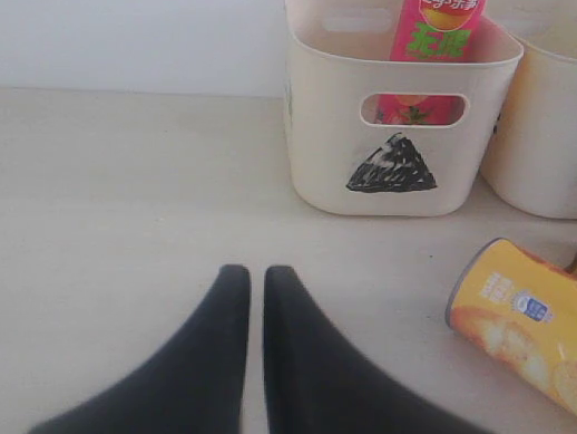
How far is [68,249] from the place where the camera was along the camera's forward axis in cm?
39.5

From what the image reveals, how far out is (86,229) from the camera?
416 mm

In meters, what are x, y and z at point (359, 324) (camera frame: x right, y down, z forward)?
(0.045, 0.068, 0.359)

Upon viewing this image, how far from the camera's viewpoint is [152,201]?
0.454 meters

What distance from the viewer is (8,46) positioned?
59.4cm

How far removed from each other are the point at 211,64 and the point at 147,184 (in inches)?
8.26

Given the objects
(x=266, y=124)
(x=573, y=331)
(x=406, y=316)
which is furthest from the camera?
(x=266, y=124)

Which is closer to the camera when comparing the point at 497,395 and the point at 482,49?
the point at 497,395

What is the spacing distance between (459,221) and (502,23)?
0.272 meters

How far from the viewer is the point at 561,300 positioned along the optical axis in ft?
1.017

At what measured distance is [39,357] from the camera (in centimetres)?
31.8

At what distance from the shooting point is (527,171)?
46.2 cm

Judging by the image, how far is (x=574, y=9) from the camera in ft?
1.939

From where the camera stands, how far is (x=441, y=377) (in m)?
0.331

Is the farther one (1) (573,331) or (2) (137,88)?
(2) (137,88)

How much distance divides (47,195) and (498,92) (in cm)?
36.3

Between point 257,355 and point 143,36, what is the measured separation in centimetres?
55.7

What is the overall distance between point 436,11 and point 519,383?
28.4 cm

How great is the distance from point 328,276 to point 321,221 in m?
0.067

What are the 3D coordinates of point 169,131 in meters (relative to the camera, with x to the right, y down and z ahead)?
(-0.123, -0.089, 0.560)

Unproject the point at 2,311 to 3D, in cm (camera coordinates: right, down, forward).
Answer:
(-17.8, 5.9, 34.3)

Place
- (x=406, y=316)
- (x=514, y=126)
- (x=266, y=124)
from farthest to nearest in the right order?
1. (x=266, y=124)
2. (x=514, y=126)
3. (x=406, y=316)
